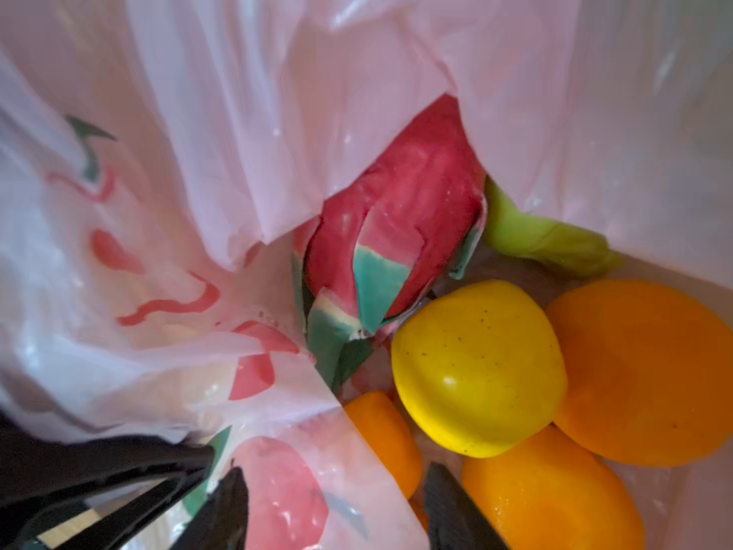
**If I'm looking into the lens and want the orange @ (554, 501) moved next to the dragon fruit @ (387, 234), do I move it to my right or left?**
right

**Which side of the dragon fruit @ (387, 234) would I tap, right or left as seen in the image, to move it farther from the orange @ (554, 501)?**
right

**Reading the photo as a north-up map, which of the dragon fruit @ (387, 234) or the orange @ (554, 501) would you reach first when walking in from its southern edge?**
the orange

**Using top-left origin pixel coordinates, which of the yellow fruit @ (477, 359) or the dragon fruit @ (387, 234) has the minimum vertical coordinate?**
the dragon fruit

